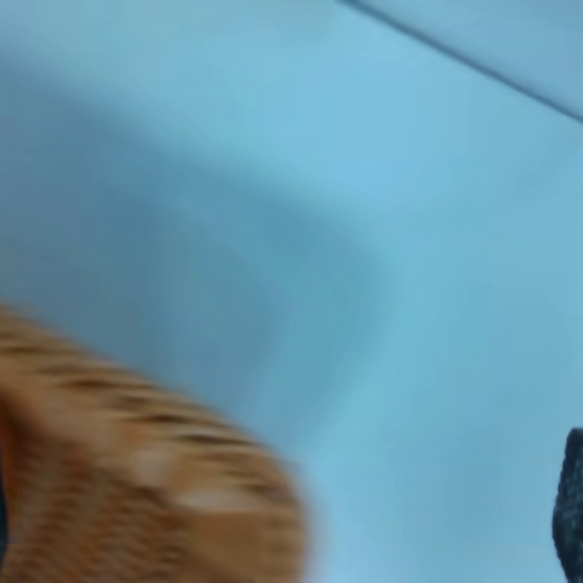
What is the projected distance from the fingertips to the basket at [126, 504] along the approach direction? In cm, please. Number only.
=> 14.7
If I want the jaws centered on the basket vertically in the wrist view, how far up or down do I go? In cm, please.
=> down by 12.0
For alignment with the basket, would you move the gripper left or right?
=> left
